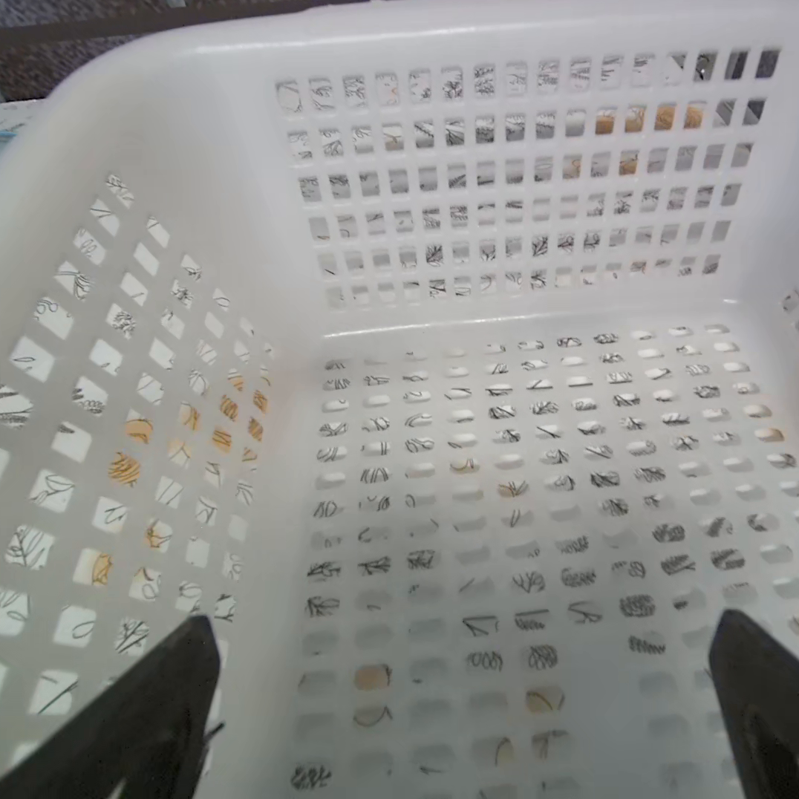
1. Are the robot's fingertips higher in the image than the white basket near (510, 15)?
no
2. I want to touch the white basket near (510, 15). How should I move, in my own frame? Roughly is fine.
1 inch to the right, 4 inches up, 5 inches forward
